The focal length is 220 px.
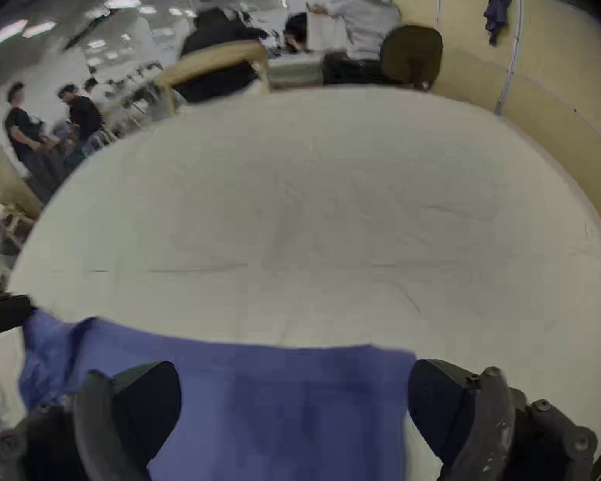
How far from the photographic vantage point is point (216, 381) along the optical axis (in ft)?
0.467

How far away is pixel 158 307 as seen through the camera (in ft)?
0.627

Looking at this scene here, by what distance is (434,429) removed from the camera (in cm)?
5.1

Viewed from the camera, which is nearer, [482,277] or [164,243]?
[482,277]

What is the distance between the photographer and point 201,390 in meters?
0.137

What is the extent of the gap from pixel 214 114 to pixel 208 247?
21.98 inches

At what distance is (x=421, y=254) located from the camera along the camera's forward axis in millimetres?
201

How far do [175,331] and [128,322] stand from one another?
0.073 metres

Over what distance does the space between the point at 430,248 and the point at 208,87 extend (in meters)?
1.134

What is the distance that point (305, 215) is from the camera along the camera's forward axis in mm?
248

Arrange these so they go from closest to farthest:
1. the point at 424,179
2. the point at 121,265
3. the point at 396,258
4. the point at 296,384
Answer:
the point at 296,384 < the point at 396,258 < the point at 121,265 < the point at 424,179

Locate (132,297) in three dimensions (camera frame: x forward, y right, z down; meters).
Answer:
(0.201, -0.197, 0.063)

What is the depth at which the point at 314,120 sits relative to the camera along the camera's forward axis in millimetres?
434

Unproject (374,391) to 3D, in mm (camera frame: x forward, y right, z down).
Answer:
(128, 55, 109)

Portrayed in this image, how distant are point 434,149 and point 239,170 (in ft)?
1.132

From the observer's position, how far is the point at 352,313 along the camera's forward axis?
17.2 cm

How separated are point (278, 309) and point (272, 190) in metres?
0.165

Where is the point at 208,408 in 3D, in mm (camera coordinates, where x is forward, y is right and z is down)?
(128, -73, 131)

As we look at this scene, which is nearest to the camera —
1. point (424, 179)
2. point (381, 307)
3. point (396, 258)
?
point (381, 307)

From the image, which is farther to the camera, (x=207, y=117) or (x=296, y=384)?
(x=207, y=117)

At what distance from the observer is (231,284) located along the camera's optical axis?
0.201 metres

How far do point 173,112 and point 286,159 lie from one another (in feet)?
3.422
